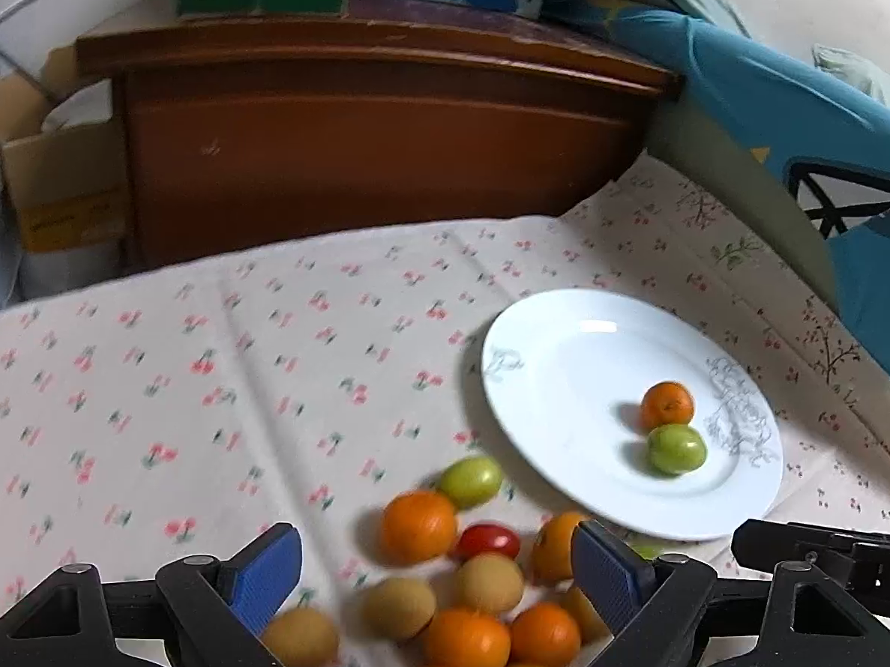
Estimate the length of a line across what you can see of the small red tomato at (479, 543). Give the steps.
Actual span ≈ 2.9 cm
Endpoints: (456, 545), (521, 542)
Span in pixels = √((521 − 456)² + (545 − 542)²) = 65 px
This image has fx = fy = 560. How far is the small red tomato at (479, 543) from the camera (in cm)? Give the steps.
Depth = focal length × actual span / span in pixels = 560 × 2.9 / 65 = 25.0 cm
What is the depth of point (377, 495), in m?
0.263
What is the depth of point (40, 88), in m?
0.531
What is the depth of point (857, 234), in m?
0.298
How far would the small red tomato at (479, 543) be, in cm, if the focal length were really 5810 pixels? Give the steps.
Depth = focal length × actual span / span in pixels = 5810 × 2.9 / 65 = 259.2 cm
